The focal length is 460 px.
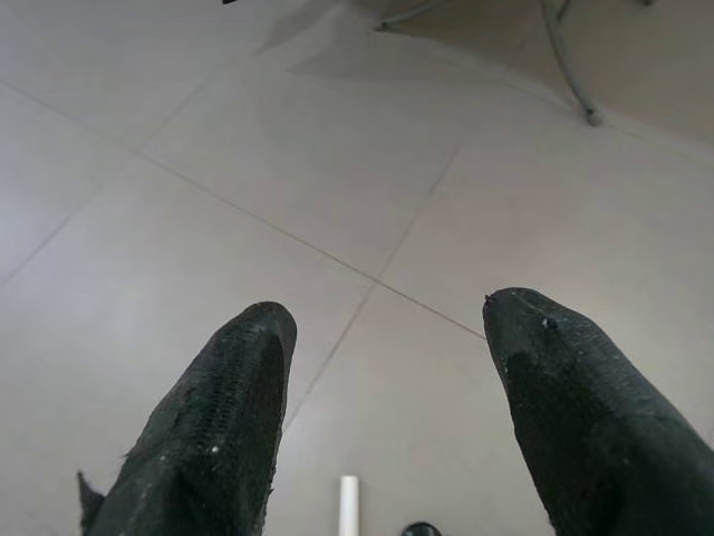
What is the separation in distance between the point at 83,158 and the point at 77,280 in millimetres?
262

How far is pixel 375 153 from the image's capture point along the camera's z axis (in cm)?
91.6

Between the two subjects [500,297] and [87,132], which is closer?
[500,297]

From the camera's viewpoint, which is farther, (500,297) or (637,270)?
(637,270)

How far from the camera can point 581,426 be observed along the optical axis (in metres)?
0.062

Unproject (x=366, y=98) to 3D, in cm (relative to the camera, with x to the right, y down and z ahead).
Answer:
(1.2, -36.3, 96.8)

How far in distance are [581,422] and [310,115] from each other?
3.148 feet

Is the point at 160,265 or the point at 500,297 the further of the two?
the point at 160,265

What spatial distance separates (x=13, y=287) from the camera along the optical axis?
0.816 metres

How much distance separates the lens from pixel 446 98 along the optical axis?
97.3 centimetres

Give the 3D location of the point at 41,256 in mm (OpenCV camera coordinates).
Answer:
(-593, -22, 834)

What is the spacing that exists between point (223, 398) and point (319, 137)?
912 millimetres

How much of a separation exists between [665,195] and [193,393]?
105.0cm

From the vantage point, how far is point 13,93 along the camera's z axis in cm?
96.4

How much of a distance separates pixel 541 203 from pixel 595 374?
888 mm

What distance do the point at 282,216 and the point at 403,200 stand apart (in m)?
0.234

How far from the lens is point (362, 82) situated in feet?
3.238

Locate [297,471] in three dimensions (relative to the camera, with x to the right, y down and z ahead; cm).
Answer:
(-9.5, 30.3, 67.0)

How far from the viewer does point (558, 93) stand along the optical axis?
3.237 ft

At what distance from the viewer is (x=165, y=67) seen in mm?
1001

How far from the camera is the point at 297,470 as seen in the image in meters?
0.671
